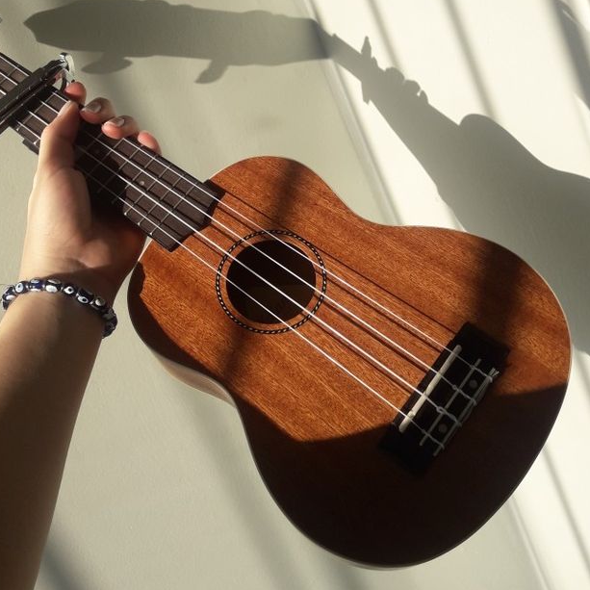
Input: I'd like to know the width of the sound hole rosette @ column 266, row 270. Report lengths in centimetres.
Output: 6.4 centimetres.
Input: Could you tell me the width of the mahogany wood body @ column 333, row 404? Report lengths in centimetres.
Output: 18.0 centimetres.
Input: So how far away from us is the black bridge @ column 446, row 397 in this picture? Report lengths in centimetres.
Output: 52.1 centimetres.
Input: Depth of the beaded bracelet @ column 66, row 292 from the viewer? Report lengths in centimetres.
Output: 54.9 centimetres.
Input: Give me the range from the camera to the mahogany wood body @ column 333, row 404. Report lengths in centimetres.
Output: 53.4 centimetres.
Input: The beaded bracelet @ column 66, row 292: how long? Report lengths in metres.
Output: 0.063 metres.
